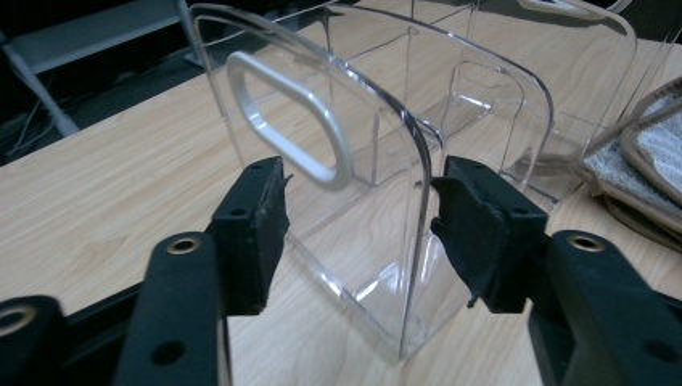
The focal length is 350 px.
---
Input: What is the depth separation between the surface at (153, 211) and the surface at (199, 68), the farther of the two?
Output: ~1.658 meters.
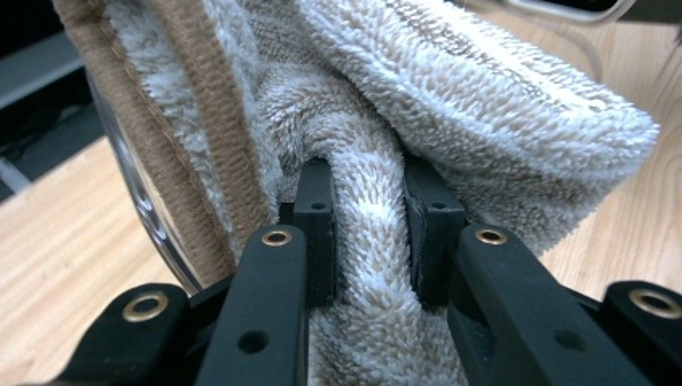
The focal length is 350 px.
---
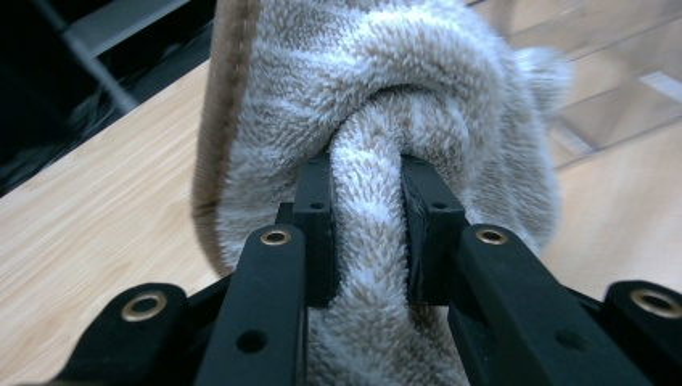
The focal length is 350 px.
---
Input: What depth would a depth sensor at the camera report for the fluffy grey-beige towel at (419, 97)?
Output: ~0.105 meters.
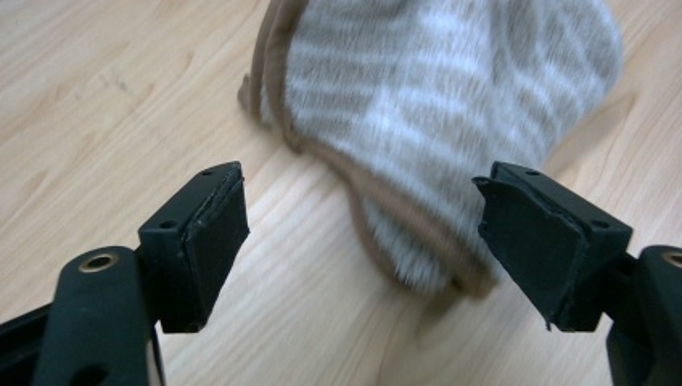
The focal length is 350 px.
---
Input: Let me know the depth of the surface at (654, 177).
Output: ~0.146 meters.
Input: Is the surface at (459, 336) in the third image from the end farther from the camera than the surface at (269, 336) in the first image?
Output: No.
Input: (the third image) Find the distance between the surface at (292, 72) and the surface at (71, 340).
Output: ~0.229 meters.
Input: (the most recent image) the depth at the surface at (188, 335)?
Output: ~0.151 meters.
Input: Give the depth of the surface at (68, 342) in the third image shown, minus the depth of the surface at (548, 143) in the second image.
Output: 0.135 meters.
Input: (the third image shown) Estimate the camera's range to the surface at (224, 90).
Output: ~0.096 meters.
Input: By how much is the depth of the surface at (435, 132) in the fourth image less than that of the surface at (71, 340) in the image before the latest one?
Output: 0.078 meters.
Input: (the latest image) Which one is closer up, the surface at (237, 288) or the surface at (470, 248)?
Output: The surface at (470, 248).
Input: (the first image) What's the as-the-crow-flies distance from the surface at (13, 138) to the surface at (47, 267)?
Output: ~1.785 meters.
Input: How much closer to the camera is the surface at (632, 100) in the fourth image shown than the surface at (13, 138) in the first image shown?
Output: 1.344 meters.
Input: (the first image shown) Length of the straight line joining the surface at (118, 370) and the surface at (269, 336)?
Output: ~0.156 meters.
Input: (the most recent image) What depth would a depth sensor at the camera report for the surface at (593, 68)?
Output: ~0.152 meters.
